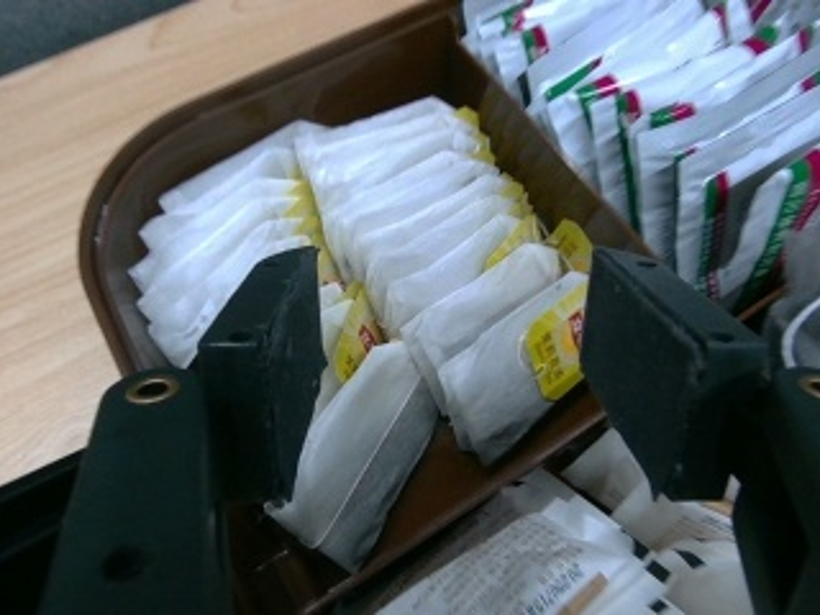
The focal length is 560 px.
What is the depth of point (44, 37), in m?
1.24
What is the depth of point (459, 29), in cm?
17.7
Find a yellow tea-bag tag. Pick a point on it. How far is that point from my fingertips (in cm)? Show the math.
Where the fingertips would meet: pixel (465, 339), depth ≈ 11.2 cm
Yellow tea-bag tag: pixel (552, 339), depth ≈ 15.8 cm
Forward = object depth - fingertip depth = 15.8 - 11.2 = 4.6 cm
Right of the fingertips ≈ 2.9 cm
Down from the fingertips ≈ 0.3 cm
Distance = sqrt(forward^2 + right^2 + down^2) = sqrt(4.6^2 + 2.9^2 + 0.3^2) = 5.4 cm
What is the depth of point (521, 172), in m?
0.18
